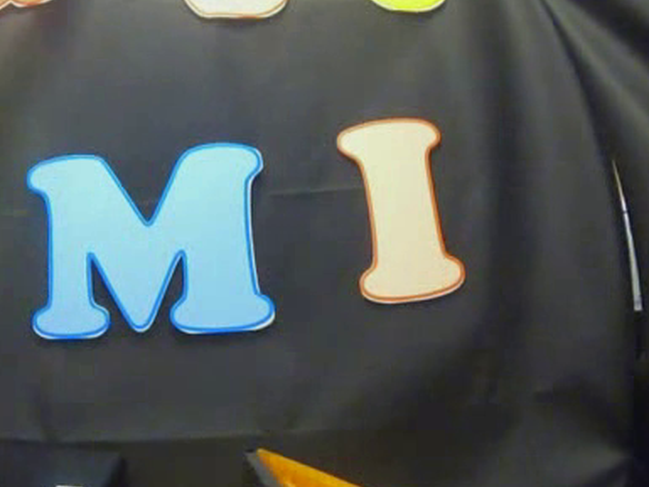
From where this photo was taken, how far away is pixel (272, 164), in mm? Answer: 737 mm
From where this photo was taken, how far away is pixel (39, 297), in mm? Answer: 639 mm
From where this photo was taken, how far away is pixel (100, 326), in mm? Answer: 648 mm
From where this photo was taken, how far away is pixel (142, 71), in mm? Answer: 715 mm
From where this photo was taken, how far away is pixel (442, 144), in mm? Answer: 805 mm
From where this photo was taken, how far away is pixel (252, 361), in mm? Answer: 695 mm
